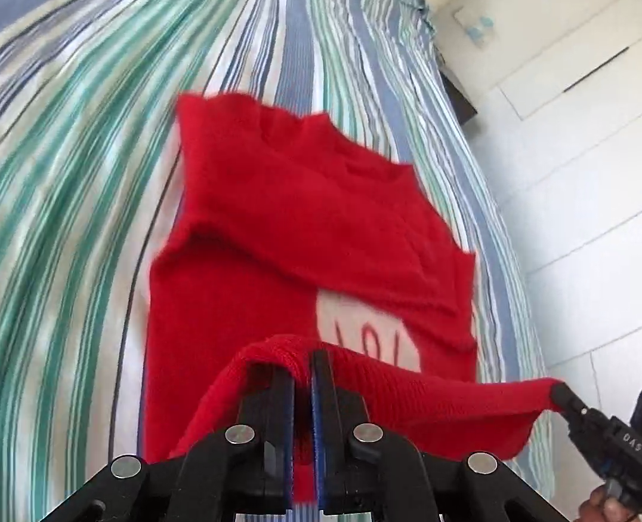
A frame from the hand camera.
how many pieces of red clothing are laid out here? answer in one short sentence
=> there is one piece of red clothing.
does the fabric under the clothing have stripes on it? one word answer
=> yes
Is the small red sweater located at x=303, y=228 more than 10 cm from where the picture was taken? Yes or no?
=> yes
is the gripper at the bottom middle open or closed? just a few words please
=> mostly closed
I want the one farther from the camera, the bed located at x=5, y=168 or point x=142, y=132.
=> point x=142, y=132
